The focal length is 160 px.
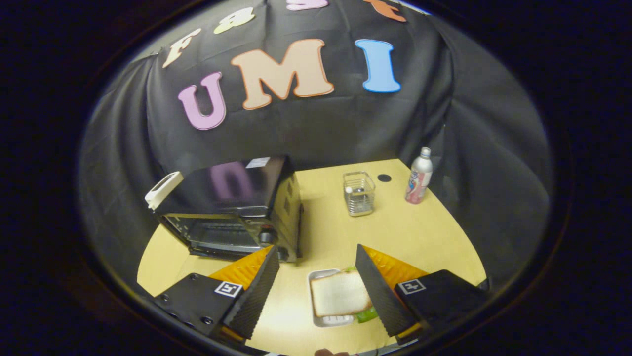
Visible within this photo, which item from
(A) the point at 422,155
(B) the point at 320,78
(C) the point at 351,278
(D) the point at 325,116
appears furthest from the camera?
(D) the point at 325,116

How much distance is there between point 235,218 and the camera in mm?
216

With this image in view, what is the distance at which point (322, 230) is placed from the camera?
0.407m

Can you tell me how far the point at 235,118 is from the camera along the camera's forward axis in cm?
59.3

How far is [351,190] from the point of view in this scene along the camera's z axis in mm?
420

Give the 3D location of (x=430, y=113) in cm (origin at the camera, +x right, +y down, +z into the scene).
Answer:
(52.6, -38.6, 57.0)

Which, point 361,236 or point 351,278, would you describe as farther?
point 361,236

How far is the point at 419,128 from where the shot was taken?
2.027ft

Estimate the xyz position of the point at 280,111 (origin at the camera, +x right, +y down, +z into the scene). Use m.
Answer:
(-0.162, -0.340, 0.589)

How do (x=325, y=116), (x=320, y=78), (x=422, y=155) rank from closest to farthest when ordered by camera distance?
(x=422, y=155) < (x=320, y=78) < (x=325, y=116)

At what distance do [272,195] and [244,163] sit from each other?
18.0 cm

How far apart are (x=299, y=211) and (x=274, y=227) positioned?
0.626 feet

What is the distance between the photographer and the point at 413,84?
1.537ft

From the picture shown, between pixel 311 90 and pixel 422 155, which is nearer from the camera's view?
pixel 422 155

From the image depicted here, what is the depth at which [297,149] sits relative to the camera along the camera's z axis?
0.710 meters

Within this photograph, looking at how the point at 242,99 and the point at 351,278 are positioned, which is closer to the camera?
the point at 351,278

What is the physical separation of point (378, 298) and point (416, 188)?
1.368 ft

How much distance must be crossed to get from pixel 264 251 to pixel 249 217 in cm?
10.3

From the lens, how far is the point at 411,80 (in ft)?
1.504

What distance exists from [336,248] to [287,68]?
0.699m

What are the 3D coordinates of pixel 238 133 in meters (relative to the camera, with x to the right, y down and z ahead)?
(-0.377, -0.270, 0.644)

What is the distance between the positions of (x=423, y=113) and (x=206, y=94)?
3.291ft

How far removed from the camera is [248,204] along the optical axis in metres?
0.232
